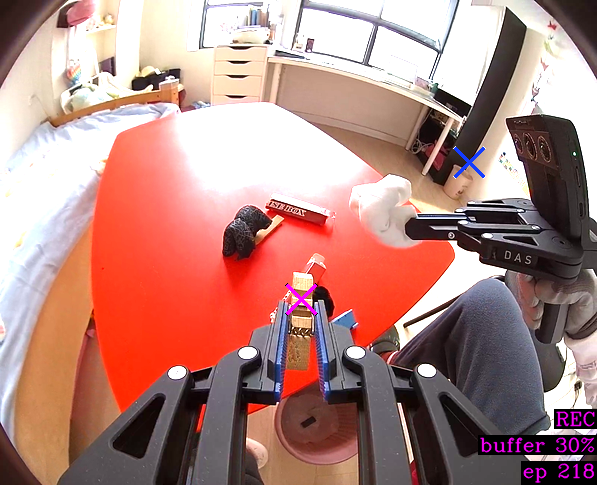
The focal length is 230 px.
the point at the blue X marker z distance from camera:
135.9 cm
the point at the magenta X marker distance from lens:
12.8 cm
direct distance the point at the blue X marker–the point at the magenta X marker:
196.8 cm
